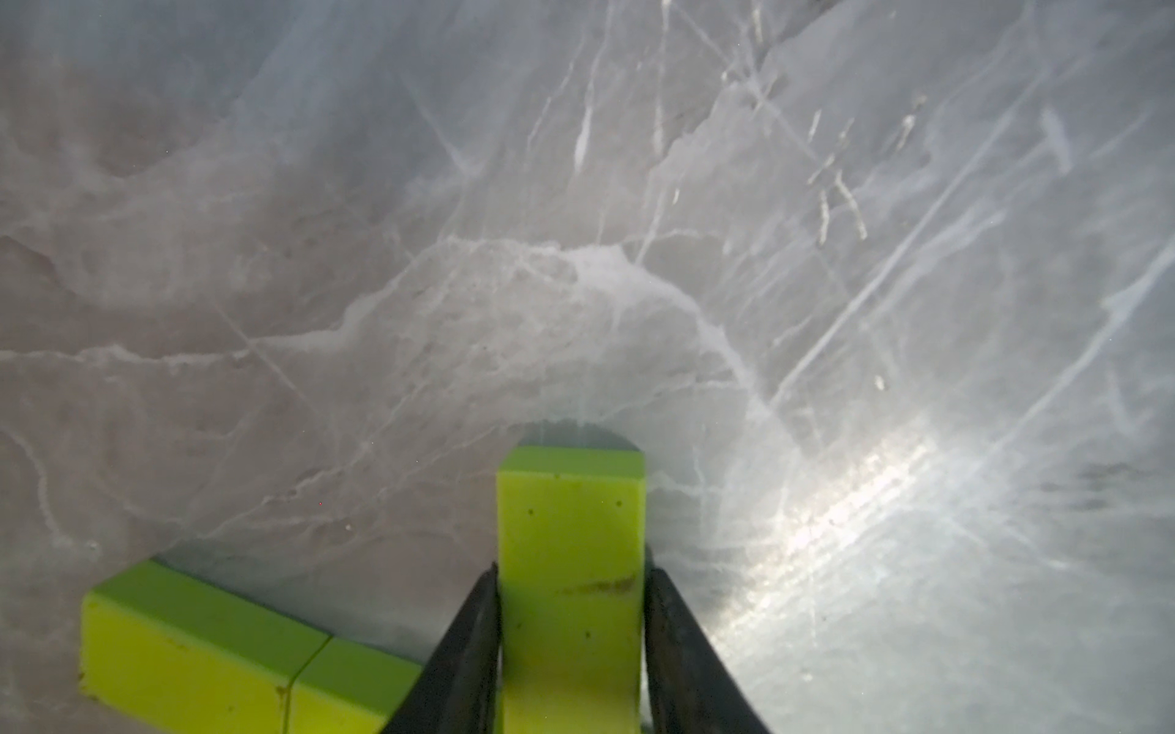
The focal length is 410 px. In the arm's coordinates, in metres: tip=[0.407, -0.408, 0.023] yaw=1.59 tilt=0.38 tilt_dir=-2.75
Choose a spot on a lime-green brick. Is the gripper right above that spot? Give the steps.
Lime-green brick: pixel (570, 508)
Going straight down, the gripper lands at: (574, 593)
Error right in the image ≈ 0.001 m
Error up in the image ≈ 0.025 m
Image right, in the arm's axes = (cos(yaw), sin(yaw)) = (cos(1.59), sin(1.59)) = (-0.019, 1.000)
Image up, in the arm's axes = (-sin(yaw), cos(yaw)) = (-1.000, -0.019)
Move = error right × image right + error up × image up = 0.001 × (-0.019, 1.000) + 0.025 × (-1.000, -0.019) = (-0.025, 0.001) m
New position = tip + move = (0.407, -0.408) + (-0.025, 0.001) = (0.382, -0.407) m
Length of the move = √((-0.025)² + 0.001²) = 0.025 m
Lined up (within 0.02 m)? 0.025 ≥ 0.02, so no
